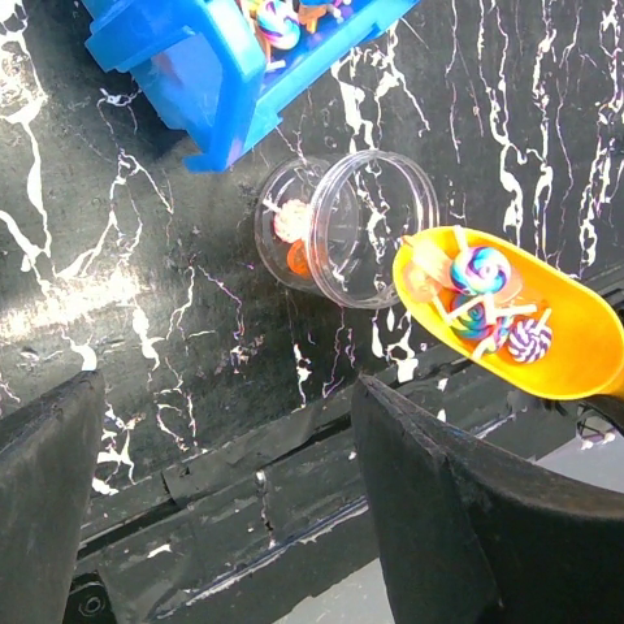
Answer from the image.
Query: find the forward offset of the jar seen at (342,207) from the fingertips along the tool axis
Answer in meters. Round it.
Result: around 0.15 m
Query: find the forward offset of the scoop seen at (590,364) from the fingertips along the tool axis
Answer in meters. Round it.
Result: around 0.08 m
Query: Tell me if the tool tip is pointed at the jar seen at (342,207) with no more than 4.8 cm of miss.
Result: no
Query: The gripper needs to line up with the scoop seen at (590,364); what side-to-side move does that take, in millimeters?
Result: 181 mm right
